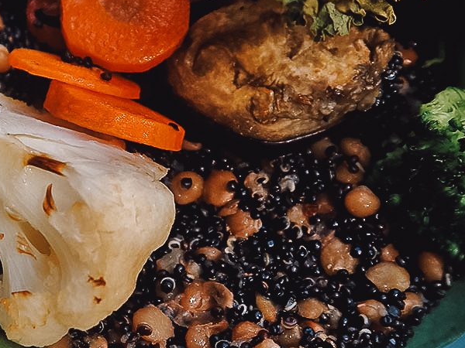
length the roasted mushroom slice @ (x=276, y=71) please about 4.2 centimetres
Would a 1 centimetre slot accommodate the roasted mushroom slice @ (x=276, y=71) widthwise? no
In this picture, how far from the camera is the carrot slice @ (x=112, y=117)? about 22.9 centimetres
